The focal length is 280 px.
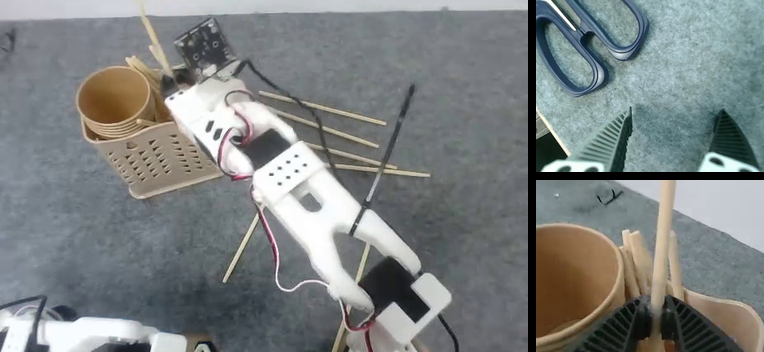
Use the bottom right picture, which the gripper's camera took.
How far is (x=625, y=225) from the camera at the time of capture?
1.459ft

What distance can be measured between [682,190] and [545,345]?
372 millimetres

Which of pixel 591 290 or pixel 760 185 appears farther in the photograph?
pixel 760 185

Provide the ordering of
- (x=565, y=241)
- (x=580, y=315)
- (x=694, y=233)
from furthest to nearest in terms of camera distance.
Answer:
(x=694, y=233)
(x=580, y=315)
(x=565, y=241)

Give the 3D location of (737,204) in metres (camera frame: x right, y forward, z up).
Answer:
(0.125, 0.387, 0.088)

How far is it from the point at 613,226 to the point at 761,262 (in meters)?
0.231

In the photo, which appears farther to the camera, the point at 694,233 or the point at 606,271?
the point at 694,233

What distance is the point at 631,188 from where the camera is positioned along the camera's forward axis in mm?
540

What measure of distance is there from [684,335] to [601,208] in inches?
16.12

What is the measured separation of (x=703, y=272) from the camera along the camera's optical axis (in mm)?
360

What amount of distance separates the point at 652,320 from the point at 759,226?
30.5 cm

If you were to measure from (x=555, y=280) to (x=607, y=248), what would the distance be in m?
0.054

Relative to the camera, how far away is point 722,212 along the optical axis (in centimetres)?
41.4

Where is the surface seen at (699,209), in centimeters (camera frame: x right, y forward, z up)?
(8.0, 44.4, 9.2)

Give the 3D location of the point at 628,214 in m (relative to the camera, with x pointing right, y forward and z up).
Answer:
(-0.036, 0.464, 0.085)

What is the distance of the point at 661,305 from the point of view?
12.7cm

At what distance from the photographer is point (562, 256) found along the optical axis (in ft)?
0.613

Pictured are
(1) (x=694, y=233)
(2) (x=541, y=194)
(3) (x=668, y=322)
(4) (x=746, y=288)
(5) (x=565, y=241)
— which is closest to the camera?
(3) (x=668, y=322)

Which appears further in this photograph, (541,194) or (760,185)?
(541,194)

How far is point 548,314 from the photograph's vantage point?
0.209 m

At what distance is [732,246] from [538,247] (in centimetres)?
28.4

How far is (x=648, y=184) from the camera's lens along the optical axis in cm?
50.1

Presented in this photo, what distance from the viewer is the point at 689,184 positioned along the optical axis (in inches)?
16.93
